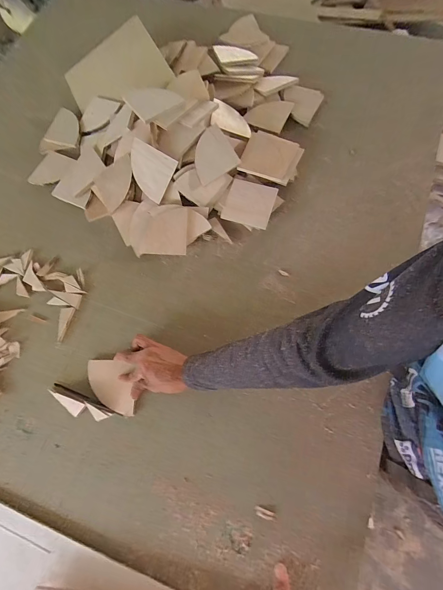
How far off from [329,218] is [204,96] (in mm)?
415

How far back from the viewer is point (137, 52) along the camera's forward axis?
0.708 metres

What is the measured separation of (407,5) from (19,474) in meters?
1.859

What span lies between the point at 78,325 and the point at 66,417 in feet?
0.574

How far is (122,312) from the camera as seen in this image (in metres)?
0.621

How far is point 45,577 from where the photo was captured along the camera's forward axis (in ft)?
1.539

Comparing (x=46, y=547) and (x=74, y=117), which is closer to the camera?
(x=46, y=547)

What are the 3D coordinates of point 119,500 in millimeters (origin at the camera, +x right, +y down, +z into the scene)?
(-175, 354, 513)

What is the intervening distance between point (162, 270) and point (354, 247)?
0.414 m

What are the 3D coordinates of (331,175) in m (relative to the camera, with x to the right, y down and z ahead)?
(0.251, -0.272, 0.680)

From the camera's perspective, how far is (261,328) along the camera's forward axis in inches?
23.65

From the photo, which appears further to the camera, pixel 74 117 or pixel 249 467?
pixel 74 117

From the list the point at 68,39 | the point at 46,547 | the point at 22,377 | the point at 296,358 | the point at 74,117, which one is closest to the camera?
the point at 296,358

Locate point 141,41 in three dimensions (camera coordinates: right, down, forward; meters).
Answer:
(-0.189, -0.597, 0.704)

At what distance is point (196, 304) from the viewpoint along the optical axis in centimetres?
62.0

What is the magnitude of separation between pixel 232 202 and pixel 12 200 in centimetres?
53.0

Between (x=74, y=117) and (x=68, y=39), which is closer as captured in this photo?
(x=74, y=117)

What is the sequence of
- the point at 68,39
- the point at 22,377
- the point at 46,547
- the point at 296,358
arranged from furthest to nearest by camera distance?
the point at 68,39 → the point at 22,377 → the point at 46,547 → the point at 296,358

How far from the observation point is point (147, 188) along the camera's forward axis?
634 mm

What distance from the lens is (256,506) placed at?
498mm

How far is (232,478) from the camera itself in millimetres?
517

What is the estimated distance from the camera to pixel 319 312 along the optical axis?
391mm

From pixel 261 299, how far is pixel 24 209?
0.592 metres
